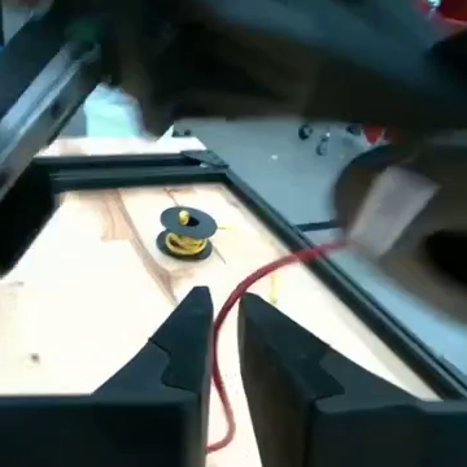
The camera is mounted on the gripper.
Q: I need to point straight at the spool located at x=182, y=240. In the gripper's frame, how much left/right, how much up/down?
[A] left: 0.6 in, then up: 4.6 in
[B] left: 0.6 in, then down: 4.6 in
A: [B]
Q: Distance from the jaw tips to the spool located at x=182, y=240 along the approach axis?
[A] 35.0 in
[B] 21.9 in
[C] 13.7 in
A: [C]
